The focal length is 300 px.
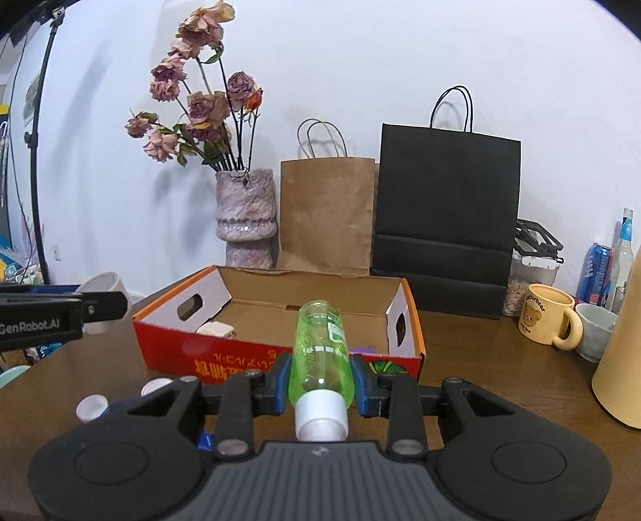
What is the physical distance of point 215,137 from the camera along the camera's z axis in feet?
1.562

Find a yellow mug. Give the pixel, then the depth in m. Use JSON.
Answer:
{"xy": [547, 321], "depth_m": 0.381}

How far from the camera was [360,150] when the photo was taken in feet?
1.888

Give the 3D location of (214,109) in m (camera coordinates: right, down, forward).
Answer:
(-0.189, -0.318, 0.431)

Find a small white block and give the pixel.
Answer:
(215, 329)

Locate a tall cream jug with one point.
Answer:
[625, 361]

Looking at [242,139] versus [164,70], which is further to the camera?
[242,139]

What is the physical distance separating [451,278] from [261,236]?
1.241ft

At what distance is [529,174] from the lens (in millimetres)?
479

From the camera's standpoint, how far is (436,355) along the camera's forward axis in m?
0.386

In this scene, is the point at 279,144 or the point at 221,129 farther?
the point at 279,144

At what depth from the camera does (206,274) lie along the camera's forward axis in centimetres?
47.4

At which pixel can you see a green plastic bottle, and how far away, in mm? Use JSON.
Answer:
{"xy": [321, 349], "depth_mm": 133}

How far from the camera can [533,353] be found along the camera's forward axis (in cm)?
37.1

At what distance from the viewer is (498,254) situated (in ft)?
1.484

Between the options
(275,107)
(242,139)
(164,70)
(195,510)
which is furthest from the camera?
(242,139)

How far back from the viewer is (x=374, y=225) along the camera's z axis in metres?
0.564

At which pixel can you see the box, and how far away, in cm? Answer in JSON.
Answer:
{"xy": [257, 351], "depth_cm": 28.0}

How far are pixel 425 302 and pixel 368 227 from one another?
0.586 ft

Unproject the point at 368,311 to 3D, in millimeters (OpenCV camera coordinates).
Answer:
(78, 37, 492)

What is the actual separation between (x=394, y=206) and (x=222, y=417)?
1.586 ft

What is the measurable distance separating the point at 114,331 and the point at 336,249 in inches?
17.39
